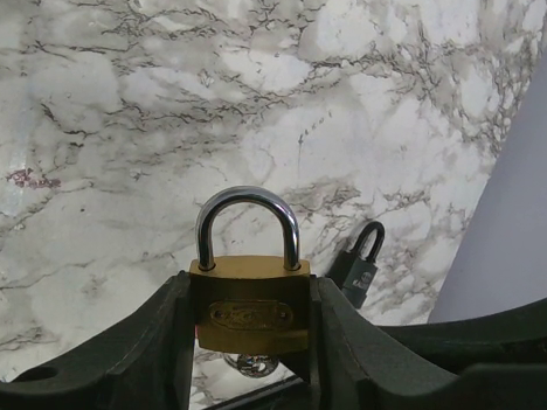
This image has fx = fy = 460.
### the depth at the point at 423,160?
489 mm

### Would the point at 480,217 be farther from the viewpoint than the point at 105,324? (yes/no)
Yes

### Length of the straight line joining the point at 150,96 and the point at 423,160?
326 mm

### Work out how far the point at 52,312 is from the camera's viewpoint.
263 mm

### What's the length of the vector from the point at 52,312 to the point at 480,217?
588 mm

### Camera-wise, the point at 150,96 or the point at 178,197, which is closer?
The point at 150,96

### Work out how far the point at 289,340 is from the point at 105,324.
192 mm

